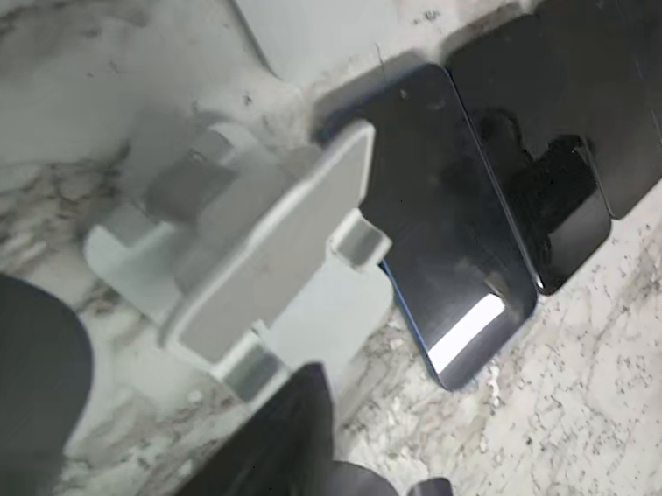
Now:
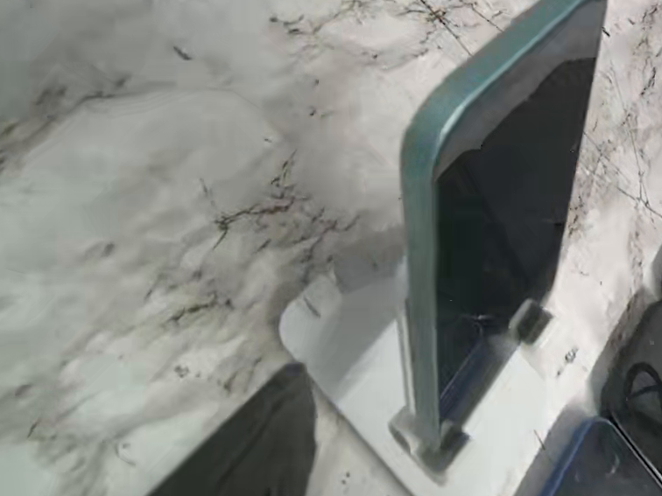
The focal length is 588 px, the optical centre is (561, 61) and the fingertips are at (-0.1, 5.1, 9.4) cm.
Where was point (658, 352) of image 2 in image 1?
[511, 50]
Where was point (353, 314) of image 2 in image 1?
out of view
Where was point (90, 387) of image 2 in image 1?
out of view
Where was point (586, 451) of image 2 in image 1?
[417, 80]
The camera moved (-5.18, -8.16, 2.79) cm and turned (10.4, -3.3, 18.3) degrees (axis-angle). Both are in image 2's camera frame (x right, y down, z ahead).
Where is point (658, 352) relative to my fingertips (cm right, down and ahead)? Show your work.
In image 1: (511, 50)
Lens distortion: small, but non-square pixels can throw off triangulation
Depth by eye ≈ 31.0 cm
Right of the camera ≈ 5.0 cm
Down from the camera ≈ 14.3 cm
Offset = (right, down, depth) − fingertips = (5.0, 14.3, 31.0) − (-0.1, 5.1, 9.4) = (5.1, 9.2, 21.6) cm
Between the fingers? no
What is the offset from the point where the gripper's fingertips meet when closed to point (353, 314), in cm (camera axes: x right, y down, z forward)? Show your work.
In image 1: out of view, so can't triangulate
Depth by eye ≈ 23.2 cm
Right of the camera ≈ -8.3 cm
Down from the camera ≈ 9.4 cm
Offset = (right, down, depth) − fingertips = (-8.3, 9.4, 23.2) − (-0.1, 5.1, 9.4) = (-8.2, 4.3, 13.8) cm
Between the fingers? no
